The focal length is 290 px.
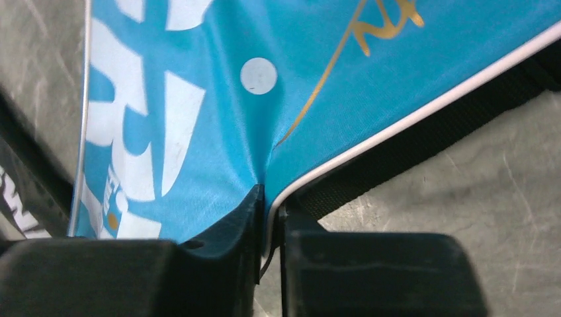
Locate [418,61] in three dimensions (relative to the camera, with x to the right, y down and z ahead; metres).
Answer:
(0.056, -0.040, 0.121)

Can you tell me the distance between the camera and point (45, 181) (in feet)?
0.900

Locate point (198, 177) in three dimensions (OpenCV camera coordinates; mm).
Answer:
(-56, 13, 184)

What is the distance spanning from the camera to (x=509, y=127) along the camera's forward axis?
0.393ft

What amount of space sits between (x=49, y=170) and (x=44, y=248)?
0.323 metres

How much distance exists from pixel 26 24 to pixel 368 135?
0.972 ft

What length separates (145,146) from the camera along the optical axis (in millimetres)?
202

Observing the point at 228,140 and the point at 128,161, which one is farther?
the point at 128,161

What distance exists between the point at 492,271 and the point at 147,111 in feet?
0.724

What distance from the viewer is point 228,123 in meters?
0.165

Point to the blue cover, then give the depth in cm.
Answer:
(219, 132), 17.0 cm

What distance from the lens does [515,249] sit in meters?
0.132

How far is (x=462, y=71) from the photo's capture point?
11.3cm

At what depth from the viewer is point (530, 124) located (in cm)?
11.6

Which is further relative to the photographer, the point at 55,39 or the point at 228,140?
the point at 55,39

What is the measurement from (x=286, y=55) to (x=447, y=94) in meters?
0.076

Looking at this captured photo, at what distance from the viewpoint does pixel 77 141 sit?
0.259m
